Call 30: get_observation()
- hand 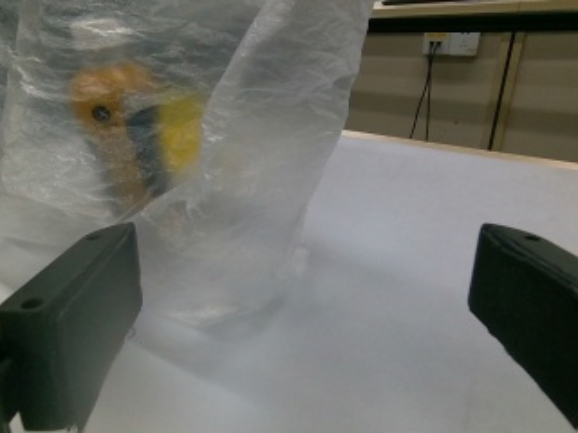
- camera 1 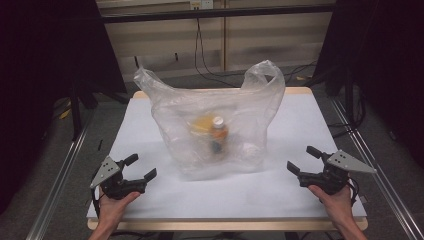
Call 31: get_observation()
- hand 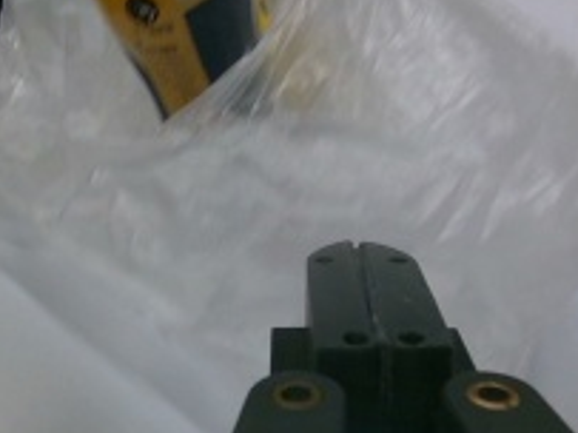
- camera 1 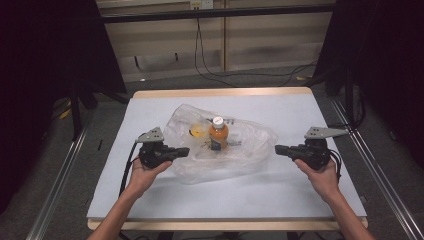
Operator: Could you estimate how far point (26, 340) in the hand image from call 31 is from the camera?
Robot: around 10.5 inches
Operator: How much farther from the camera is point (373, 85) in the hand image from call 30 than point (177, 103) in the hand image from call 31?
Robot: 49.1 inches
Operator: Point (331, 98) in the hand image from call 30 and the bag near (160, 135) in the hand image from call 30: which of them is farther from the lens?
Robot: the bag near (160, 135) in the hand image from call 30
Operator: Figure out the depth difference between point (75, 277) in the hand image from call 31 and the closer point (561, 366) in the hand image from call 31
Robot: around 3.2 inches
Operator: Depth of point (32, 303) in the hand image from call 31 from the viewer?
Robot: around 11.1 inches
